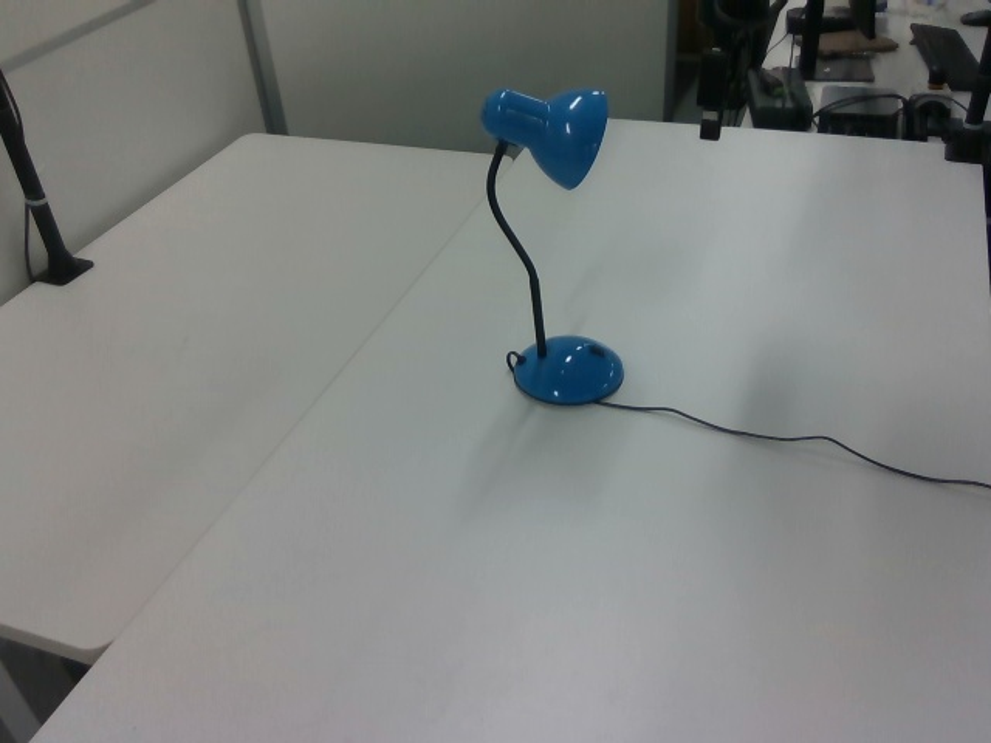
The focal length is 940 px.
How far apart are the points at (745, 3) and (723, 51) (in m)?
0.05
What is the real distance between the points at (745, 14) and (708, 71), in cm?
6.6
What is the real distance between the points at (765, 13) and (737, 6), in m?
0.04
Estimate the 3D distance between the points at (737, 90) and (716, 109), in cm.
10.5
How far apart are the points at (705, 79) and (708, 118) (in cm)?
4.9
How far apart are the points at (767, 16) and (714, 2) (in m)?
0.06
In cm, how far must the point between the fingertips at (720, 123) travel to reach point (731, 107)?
4.3
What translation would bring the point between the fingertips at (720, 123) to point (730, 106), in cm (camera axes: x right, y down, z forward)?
1.8, -2.7, 2.9
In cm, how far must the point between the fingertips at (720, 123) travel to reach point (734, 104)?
4.4
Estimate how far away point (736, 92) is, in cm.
108.7
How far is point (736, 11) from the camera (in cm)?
96.0
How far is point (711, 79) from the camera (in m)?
0.97
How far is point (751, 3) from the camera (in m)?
0.96
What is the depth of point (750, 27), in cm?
97.1
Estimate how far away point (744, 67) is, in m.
1.06
